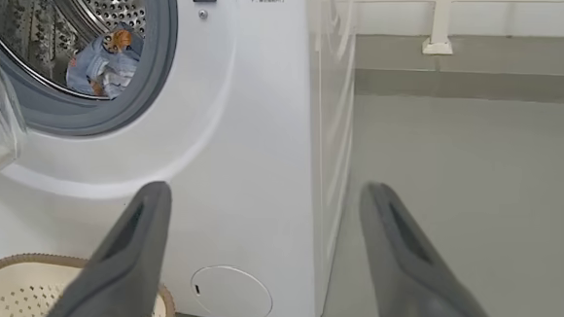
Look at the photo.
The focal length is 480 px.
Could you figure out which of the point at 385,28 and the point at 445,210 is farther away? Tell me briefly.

The point at 385,28, by depth.

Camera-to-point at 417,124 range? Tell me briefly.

Approximately 42.4 inches.

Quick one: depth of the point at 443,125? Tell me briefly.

42.3 inches from the camera.

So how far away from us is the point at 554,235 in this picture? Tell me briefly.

About 30.3 inches.

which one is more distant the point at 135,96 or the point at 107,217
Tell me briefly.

The point at 107,217 is further.

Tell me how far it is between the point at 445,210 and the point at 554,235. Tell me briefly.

It's about 6.3 inches.

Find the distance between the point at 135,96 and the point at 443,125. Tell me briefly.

I'd say 30.9 inches.

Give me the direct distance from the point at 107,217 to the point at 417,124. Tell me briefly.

29.0 inches

